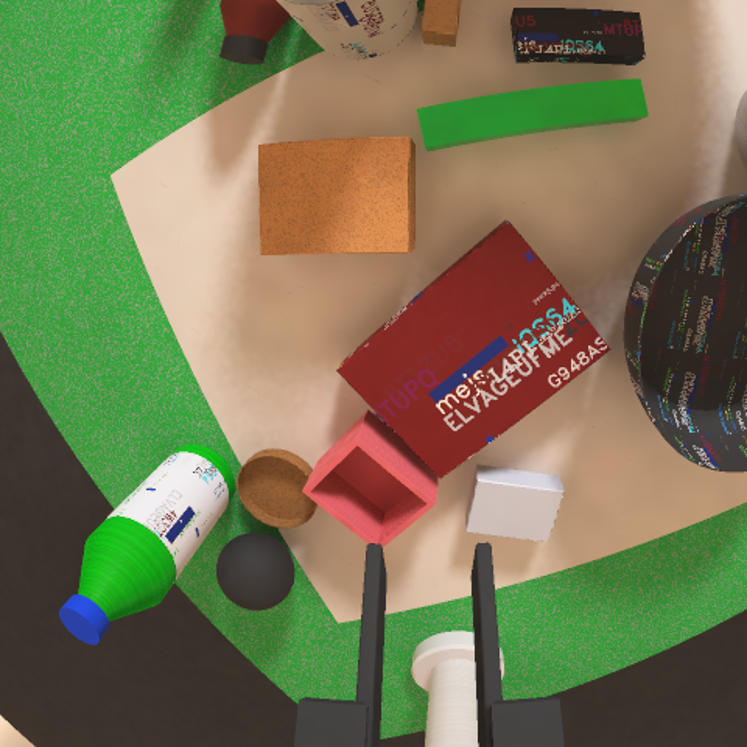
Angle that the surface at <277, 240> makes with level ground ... 0 deg
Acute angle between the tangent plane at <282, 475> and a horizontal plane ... 0 deg
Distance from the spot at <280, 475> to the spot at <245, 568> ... 8 centimeters
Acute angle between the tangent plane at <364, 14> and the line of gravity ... 0 deg
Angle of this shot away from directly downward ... 21 deg
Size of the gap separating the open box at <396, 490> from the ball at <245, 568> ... 7 centimeters
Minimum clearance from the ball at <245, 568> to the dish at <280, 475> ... 1 centimeter
